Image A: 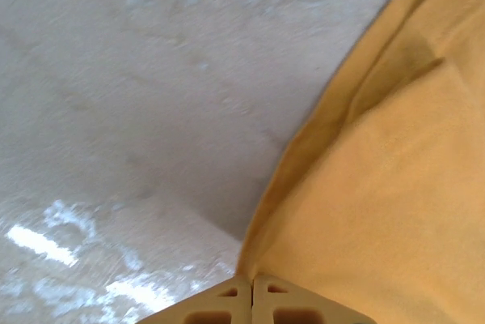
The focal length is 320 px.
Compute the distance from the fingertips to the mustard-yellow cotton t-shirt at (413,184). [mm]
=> Around 96 millimetres, I'd say.
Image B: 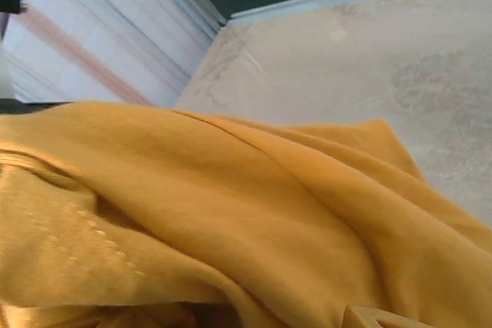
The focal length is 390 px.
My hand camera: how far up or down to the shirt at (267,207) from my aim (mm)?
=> Go 21 millimetres up.
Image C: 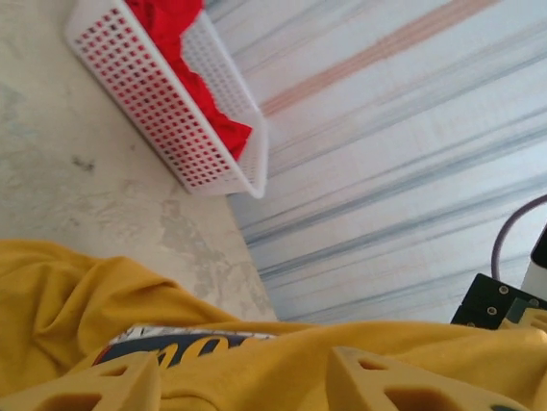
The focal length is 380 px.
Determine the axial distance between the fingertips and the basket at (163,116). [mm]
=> 415 millimetres.
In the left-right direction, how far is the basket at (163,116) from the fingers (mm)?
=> That's 95 millimetres left.
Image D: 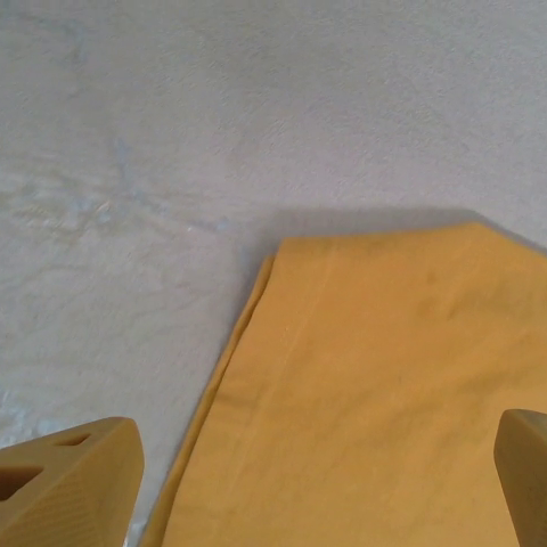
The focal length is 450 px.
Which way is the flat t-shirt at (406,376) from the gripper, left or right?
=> Easy: right.
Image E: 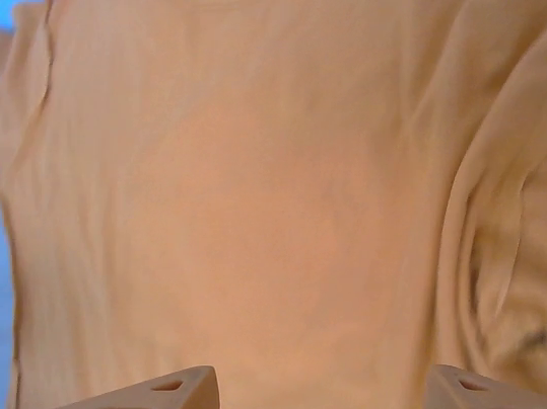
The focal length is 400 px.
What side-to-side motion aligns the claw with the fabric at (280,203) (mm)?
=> Roughly 23 millimetres left for the fabric at (280,203).
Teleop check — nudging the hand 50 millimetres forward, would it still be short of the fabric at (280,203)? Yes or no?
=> Yes
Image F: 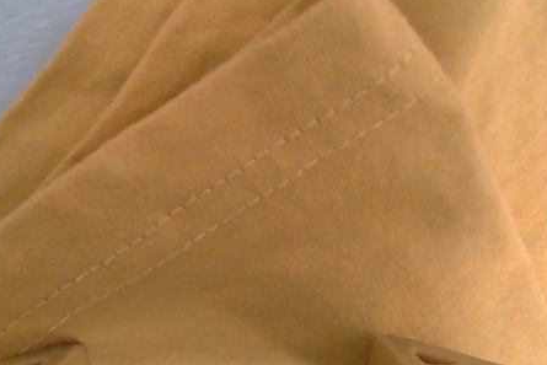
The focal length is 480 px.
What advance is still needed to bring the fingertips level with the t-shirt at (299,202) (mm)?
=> 9 millimetres.
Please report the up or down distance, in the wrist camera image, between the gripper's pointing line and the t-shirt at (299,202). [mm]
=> 31 millimetres up in the tool frame.
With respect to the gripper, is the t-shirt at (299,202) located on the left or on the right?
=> Hmm, right.
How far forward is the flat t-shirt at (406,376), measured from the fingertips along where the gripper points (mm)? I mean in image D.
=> About 88 millimetres.
